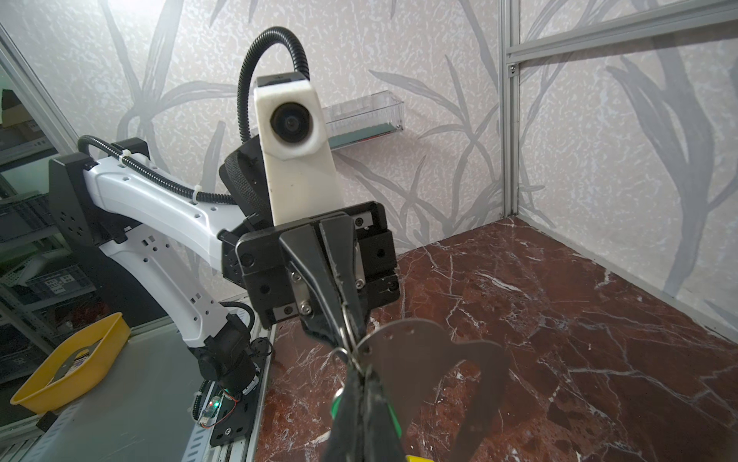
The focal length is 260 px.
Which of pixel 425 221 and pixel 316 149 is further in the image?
pixel 425 221

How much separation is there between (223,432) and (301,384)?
0.139 metres

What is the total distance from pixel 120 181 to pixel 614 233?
32.06 inches

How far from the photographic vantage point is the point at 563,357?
0.401 metres

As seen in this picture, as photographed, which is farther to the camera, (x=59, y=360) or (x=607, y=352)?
(x=59, y=360)

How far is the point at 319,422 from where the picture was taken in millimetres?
422

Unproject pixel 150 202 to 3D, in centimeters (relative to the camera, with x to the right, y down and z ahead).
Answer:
(-22.8, -3.2, 28.4)

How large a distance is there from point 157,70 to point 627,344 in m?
0.989

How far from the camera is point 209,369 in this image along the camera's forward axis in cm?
43.4

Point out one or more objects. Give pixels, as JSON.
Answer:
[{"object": "green key", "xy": [337, 403]}, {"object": "keyring", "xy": [419, 359]}]

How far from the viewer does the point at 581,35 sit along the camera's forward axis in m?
0.446

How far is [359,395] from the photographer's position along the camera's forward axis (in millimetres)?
78

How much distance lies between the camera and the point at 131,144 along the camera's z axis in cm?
32.2

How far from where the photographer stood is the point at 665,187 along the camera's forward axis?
16.58 inches

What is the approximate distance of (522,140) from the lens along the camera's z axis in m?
0.690

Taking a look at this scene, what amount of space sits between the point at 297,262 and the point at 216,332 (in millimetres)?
396

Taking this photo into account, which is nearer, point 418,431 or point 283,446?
point 418,431

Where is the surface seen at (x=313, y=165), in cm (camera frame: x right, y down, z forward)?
(-2.9, -3.9, 16.1)
